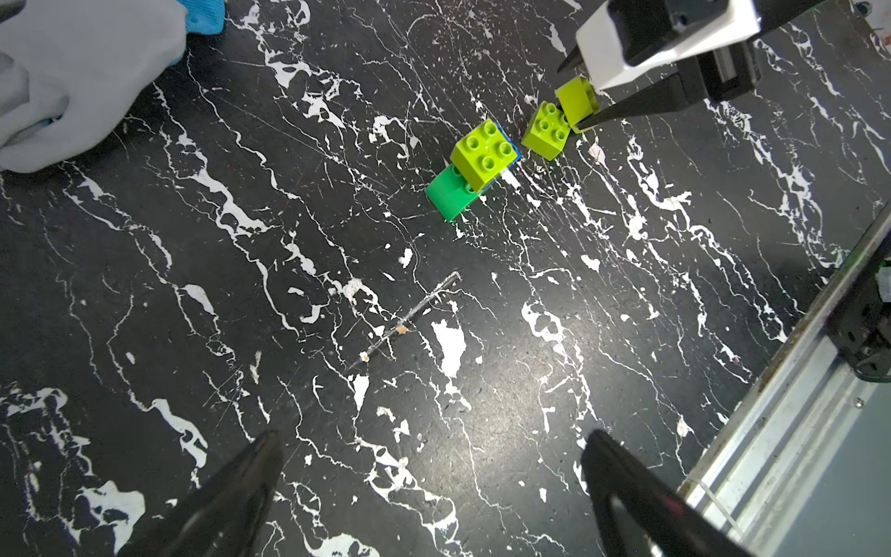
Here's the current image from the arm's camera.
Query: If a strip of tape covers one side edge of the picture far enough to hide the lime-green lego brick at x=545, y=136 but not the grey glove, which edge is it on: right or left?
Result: Right.
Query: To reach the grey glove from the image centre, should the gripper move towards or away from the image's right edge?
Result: Away from.
